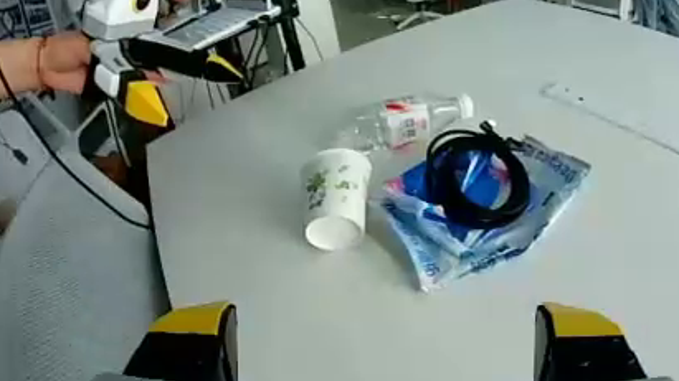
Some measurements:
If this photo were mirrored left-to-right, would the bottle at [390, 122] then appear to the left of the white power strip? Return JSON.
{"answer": "no"}
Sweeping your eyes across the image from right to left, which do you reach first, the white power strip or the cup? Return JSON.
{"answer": "the white power strip"}
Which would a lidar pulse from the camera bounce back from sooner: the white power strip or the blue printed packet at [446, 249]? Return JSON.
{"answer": "the blue printed packet"}
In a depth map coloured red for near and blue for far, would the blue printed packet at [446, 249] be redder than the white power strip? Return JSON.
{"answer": "yes"}
